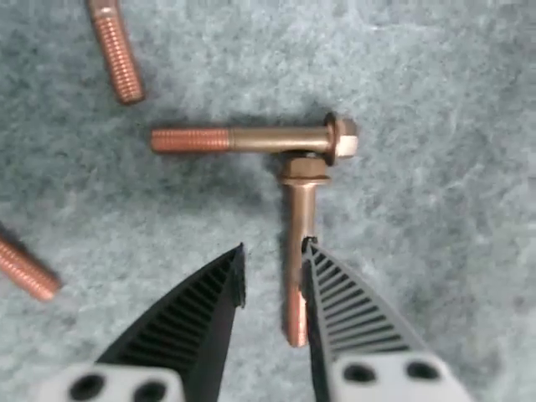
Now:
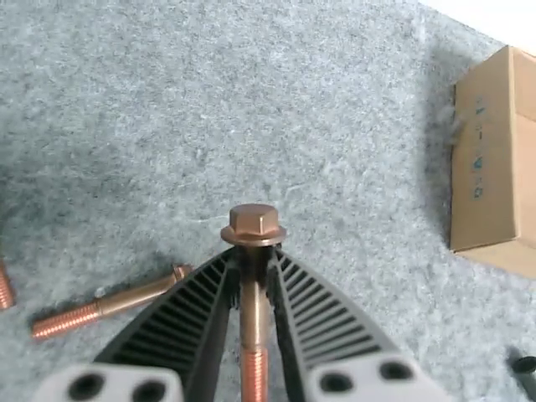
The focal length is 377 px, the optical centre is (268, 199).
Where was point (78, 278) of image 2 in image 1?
[216, 80]
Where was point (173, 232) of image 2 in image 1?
[337, 39]
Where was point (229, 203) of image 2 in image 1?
[415, 10]
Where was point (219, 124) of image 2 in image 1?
out of view
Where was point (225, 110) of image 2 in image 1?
out of view
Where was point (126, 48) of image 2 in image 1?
out of view
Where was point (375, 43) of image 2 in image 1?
out of view
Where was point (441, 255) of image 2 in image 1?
out of view
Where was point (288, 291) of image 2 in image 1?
on the gripper
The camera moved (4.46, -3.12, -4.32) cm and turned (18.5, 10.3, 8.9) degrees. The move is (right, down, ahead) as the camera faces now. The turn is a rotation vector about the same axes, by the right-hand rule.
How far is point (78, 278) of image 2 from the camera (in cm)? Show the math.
In image 1: (216, 80)
Lens distortion: small
With the camera's turn undone = (216, 80) rotated by (-18.5, -10.3, -8.9) degrees = (139, 218)
Parallax in x = 139 - 78 = 61 px
Pixels from centre = 139 - 268 = -129 px
Depth = (focal length * move right - pixels from centre * move ahead) / parallax = (377 * 4.46 - (-129) * (-4.32)) / 61 = (1681.42 - 557.28) / 61 = 1124.14 / 61 = 18.4 cm
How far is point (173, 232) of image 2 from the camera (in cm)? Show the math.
In image 1: (337, 39)
Lens distortion: small
With the camera's turn undone = (337, 39) rotated by (-18.5, -10.3, -8.9) degrees = (251, 167)
Parallax in x = 251 - 173 = 78 px
Pixels from centre = 251 - 268 = -17 px
Depth = (focal length * move right - pixels from centre * move ahead) / parallax = (377 * 4.46 - (-17) * (-4.32)) / 78 = (1681.42 - 73.44) / 78 = 1607.98 / 78 = 20.6 cm
